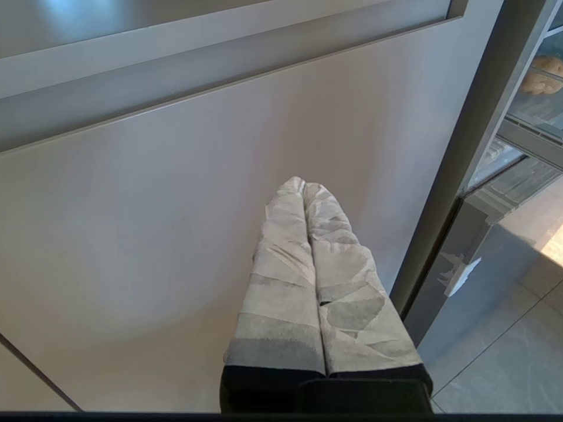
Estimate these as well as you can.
point 9,370 depth: 28.0 cm
point 184,349 depth: 41.9 cm
point 104,303 depth: 30.4 cm
point 392,109 depth: 39.4 cm
